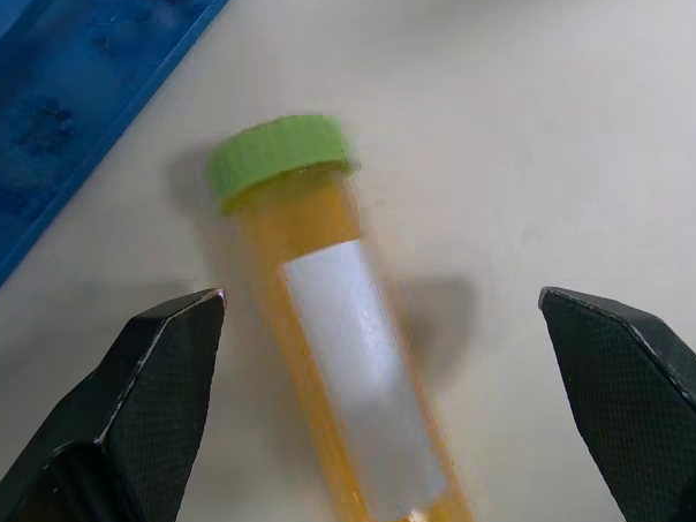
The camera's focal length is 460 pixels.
For this image, determine the depth of the green cap. Answer in mm. Roughly is fine.

About 103 mm.

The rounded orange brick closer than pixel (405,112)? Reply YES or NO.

I don't see a rounded orange brick.

